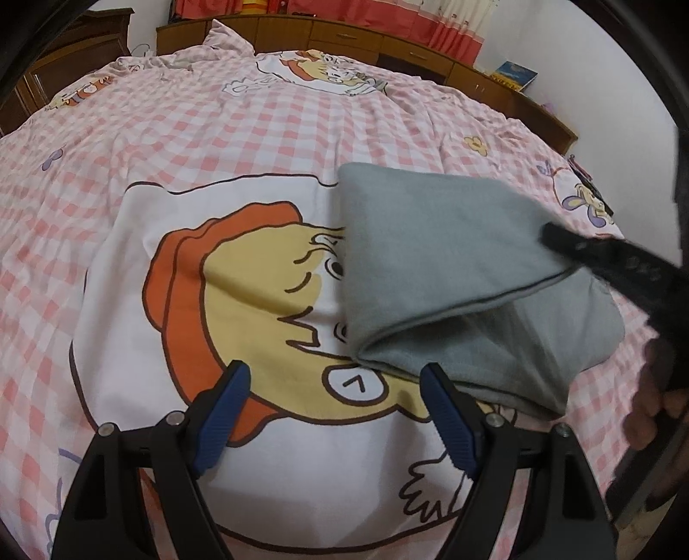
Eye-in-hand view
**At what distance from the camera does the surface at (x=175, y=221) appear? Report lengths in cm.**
16.8 cm, roughly.

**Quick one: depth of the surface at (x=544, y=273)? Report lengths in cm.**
Looks like 11.9 cm.

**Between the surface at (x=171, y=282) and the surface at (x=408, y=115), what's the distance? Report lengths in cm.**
Just about 41.7 cm.

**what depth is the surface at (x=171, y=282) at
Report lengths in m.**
0.140 m.

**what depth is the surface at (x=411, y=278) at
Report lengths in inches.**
5.1 in.

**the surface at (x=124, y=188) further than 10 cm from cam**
Yes

